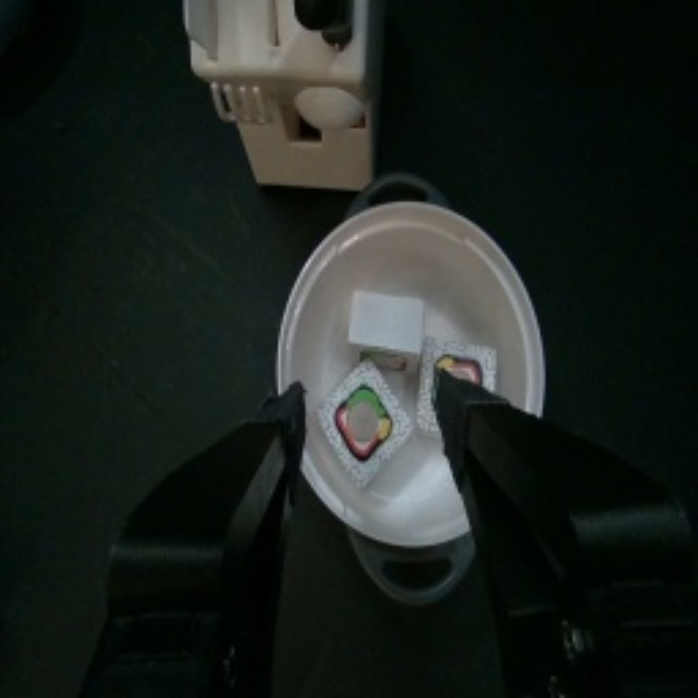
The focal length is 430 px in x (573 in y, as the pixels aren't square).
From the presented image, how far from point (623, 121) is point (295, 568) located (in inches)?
10.78

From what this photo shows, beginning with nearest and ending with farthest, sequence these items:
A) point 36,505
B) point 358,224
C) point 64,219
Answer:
1. point 358,224
2. point 36,505
3. point 64,219

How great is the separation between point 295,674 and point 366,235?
6.50 inches

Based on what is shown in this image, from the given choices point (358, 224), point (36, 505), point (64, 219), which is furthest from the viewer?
point (64, 219)

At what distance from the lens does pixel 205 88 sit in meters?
0.299

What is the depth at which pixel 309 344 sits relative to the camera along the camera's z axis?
0.215 metres

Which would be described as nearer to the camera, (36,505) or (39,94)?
(36,505)

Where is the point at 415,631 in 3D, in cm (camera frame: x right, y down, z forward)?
(3.3, 10.3, 20.9)

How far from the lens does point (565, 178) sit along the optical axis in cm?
25.3

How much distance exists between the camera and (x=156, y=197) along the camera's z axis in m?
0.283

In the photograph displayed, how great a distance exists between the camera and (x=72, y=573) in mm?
234

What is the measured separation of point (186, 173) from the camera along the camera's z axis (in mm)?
285

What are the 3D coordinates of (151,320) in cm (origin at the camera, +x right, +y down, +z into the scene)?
(-12.2, -1.4, 26.3)

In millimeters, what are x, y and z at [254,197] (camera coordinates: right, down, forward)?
(-60, -73, 274)

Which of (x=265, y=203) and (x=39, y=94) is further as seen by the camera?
(x=39, y=94)

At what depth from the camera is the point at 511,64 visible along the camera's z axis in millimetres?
276

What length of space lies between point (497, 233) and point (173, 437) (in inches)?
8.20

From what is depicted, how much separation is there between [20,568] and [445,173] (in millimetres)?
300

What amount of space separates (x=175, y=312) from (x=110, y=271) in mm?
53

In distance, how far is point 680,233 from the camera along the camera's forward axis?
0.783 ft

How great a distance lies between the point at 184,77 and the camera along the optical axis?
303 millimetres

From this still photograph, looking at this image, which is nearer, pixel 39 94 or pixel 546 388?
pixel 546 388

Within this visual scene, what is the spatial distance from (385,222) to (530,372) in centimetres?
8.2
